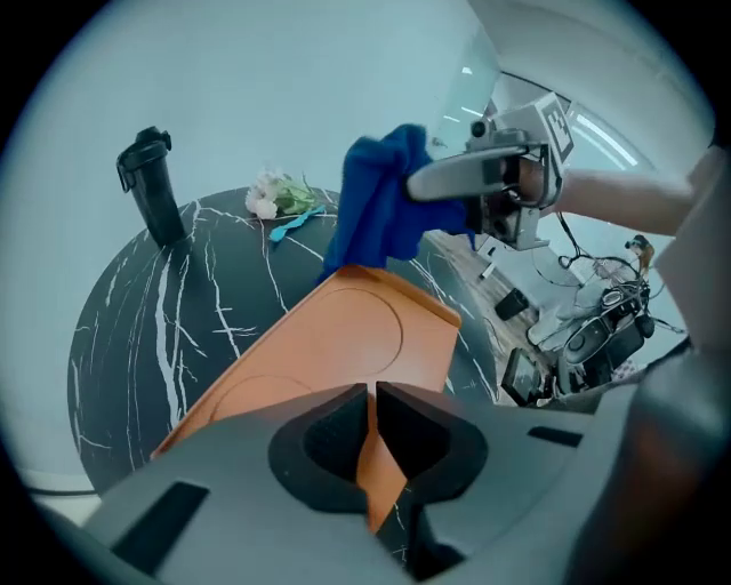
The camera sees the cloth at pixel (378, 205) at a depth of 12.2 cm.
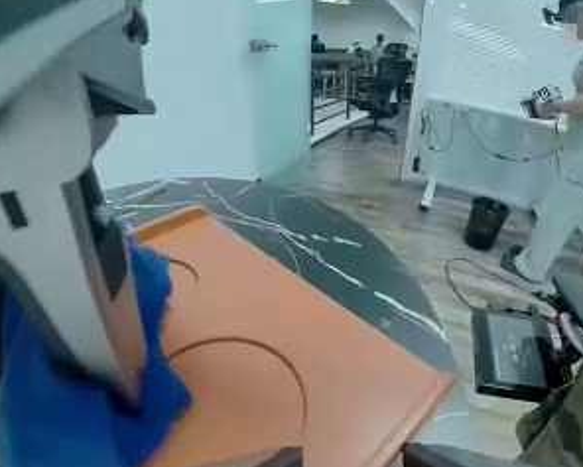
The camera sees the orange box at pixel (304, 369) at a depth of 12.6 cm.
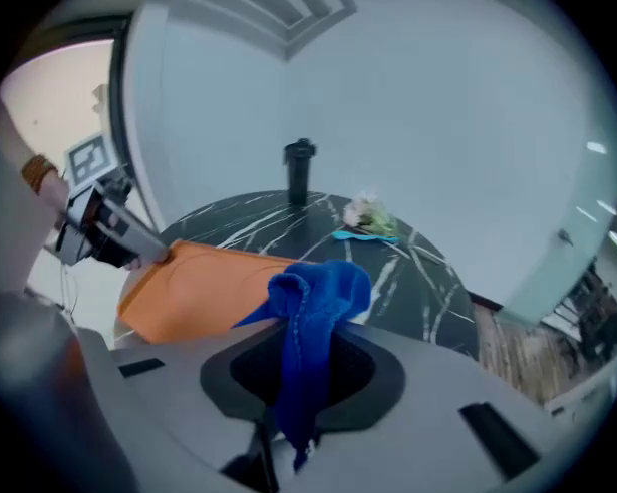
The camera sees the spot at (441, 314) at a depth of 20.8 cm.
